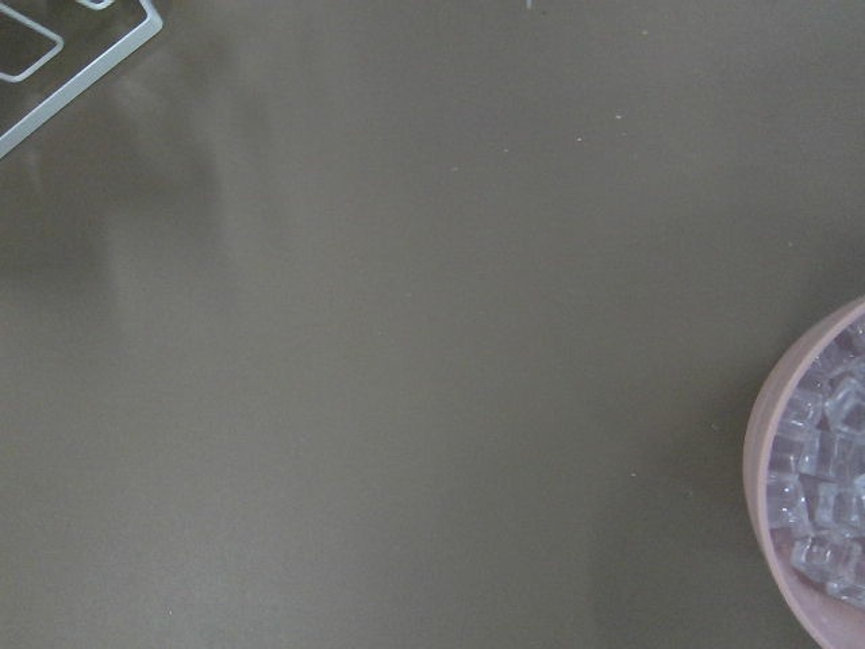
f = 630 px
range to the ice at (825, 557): 31.3 centimetres
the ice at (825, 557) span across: 2.7 centimetres
